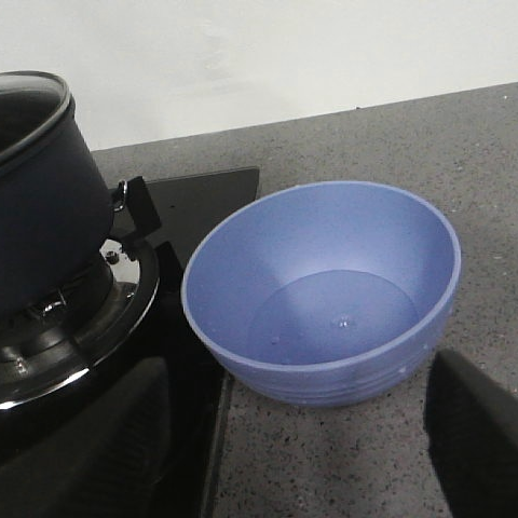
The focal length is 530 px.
How far is the light blue bowl at pixel <317, 294> located from the pot at pixel <32, 205>?
Options: 53.2 centimetres | 30.6 centimetres | 92.3 centimetres | 17.6 centimetres
17.6 centimetres
Tell me how wide the light blue bowl is.
Options: 25.3 centimetres | 46.1 centimetres | 84.0 centimetres | 13.9 centimetres
13.9 centimetres
